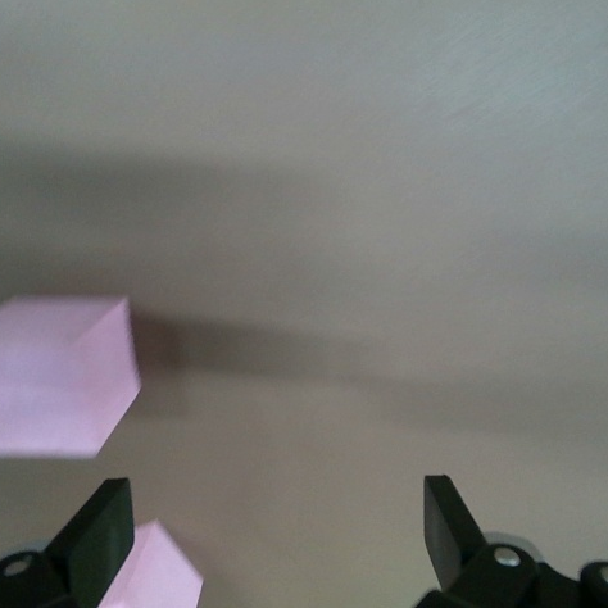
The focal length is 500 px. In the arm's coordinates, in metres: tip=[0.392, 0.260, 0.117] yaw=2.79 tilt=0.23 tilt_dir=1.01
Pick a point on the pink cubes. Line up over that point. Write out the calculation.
Pink cubes: pixel (40, 375)
Where the gripper would land: (300, 336)
Error right in the picture ≈ -0.113 m
Error up in the picture ≈ 0.007 m, ignoring height (the point only appears below the landing spot because of the viewpoint)
Picture right, in the arm's axes = (cos(yaw), sin(yaw)) = (cos(2.79), sin(2.79)) = (-0.939, 0.344)
Picture up, in the arm's axes = (-sin(yaw), cos(yaw)) = (-0.344, -0.939)
Move = error right · picture right + error up · picture up = -0.113 · (-0.939, 0.344) + 0.007 · (-0.344, -0.939) = (0.104, -0.045) m
Goal = tip + move = (0.392, 0.260) + (0.104, -0.045) = (0.496, 0.215) m
Length of the move = √(0.104² + (-0.045)²) = 0.113 m
Already lined up (within 0.02 m)? 0.113 ≥ 0.02, so no
